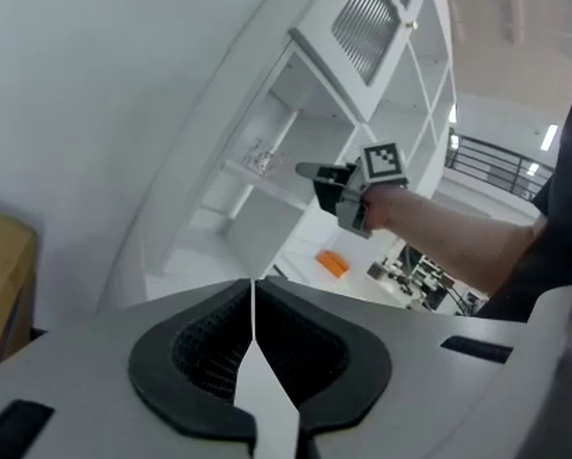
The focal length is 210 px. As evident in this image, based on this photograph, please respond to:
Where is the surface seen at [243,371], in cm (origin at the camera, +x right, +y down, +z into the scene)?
(-6.1, 23.7, 33.1)

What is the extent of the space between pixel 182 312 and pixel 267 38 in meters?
0.419

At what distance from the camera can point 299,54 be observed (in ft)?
0.939

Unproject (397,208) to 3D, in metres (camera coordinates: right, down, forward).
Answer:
(0.166, -0.026, 0.307)

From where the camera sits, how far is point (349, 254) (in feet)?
3.765

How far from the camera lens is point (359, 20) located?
0.303 m

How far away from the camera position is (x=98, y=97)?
0.280 metres

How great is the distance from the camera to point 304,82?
0.377m

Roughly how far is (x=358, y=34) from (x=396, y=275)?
2060 mm

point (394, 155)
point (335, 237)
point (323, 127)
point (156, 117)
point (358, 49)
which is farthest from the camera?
point (335, 237)

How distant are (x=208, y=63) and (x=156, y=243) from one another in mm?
427

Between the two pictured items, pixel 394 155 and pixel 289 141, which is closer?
pixel 394 155

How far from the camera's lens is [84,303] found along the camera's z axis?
51.2 cm

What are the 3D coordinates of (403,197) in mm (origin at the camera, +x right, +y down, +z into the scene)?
(175, -42, 304)

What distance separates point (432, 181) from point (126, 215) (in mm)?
2587

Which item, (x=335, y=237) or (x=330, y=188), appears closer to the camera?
(x=330, y=188)

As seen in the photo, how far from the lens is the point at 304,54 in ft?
0.959

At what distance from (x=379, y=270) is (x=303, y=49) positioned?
62.70 inches

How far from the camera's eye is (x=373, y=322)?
2.89 inches

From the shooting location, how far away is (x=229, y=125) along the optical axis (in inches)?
11.45

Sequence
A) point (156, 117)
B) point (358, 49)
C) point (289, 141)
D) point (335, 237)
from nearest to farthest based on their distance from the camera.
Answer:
1. point (358, 49)
2. point (156, 117)
3. point (289, 141)
4. point (335, 237)

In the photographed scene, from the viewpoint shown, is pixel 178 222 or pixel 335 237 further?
pixel 335 237

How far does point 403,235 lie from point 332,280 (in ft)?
2.406
